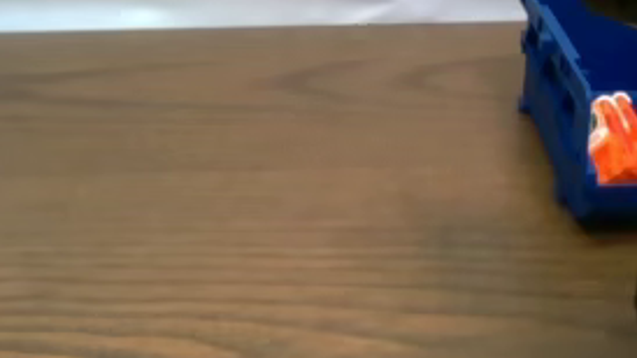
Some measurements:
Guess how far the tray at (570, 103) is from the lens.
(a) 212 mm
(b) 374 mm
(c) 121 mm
(b) 374 mm

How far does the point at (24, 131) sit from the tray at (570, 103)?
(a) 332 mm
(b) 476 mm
(a) 332 mm

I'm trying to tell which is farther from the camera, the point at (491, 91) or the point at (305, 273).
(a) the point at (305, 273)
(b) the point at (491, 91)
(b) the point at (491, 91)

